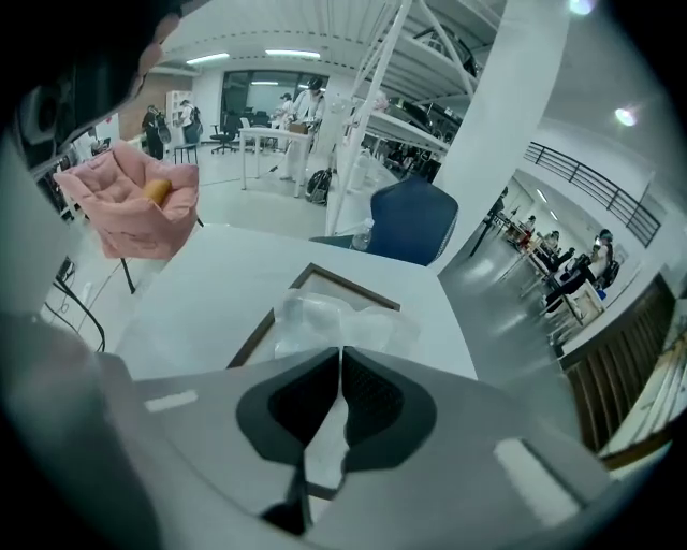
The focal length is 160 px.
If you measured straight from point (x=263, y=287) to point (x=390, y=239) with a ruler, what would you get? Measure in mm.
Roughly 516 millimetres in a straight line.
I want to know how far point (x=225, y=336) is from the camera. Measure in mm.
Depth: 198 millimetres.
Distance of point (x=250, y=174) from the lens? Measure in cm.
I'd estimate 217.8 centimetres.
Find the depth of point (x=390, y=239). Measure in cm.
63.4 centimetres.
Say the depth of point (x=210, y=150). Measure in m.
I'd say 2.783 metres.
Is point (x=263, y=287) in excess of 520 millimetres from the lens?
no
